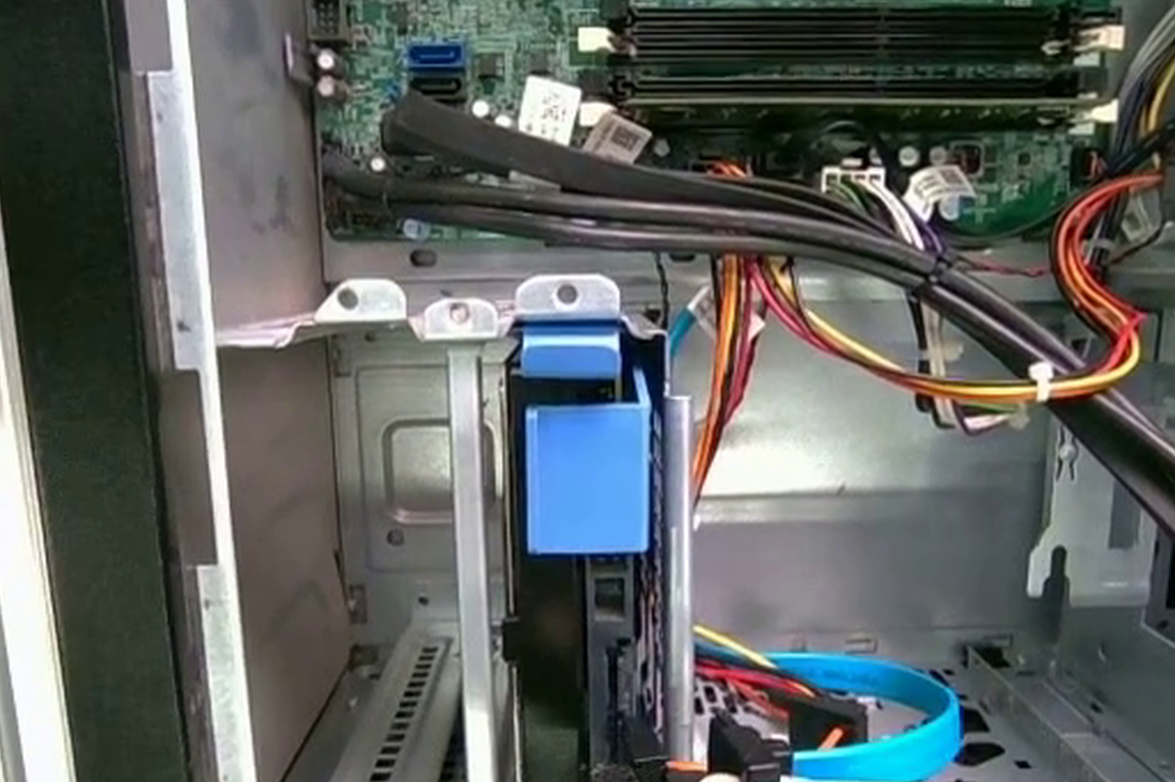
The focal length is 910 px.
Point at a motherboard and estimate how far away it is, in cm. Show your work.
Position in the image: (776, 28)
Edge pixels: (308, 55), (1107, 55)
Size in the image = 1107 - 308 = 799 px
Physical size ~ 23.6 cm
Depth = focal length * physical size / size in the image = 910 * 23.6 / 799 = 26.9 cm
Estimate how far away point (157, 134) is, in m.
0.13
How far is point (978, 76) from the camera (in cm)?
27.3
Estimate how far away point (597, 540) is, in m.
0.16
